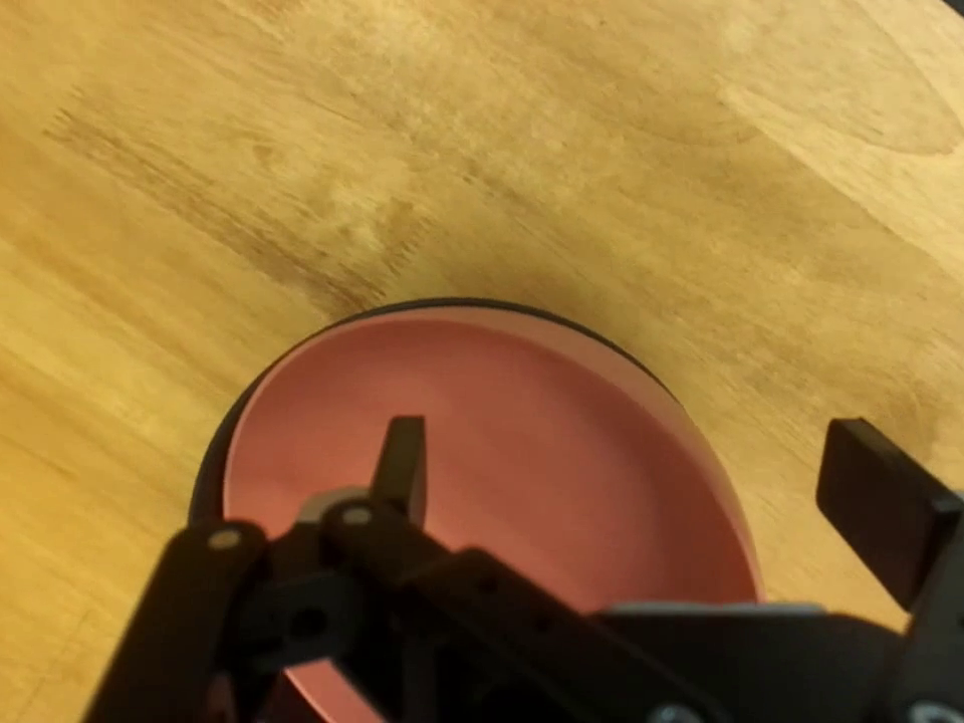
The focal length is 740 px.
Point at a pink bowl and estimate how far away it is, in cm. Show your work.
Location: (577, 478)
Edge pixels: (255, 389), (737, 505)
Apparent span = √((737 - 255)² + (505 - 389)²) = 496 px
True span ≈ 15.0 cm
Depth = focal length × true span / apparent span = 740 × 15.0 / 496 = 22.4 cm
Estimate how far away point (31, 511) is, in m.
0.300
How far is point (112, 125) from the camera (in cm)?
27.3
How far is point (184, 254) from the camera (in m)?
0.281
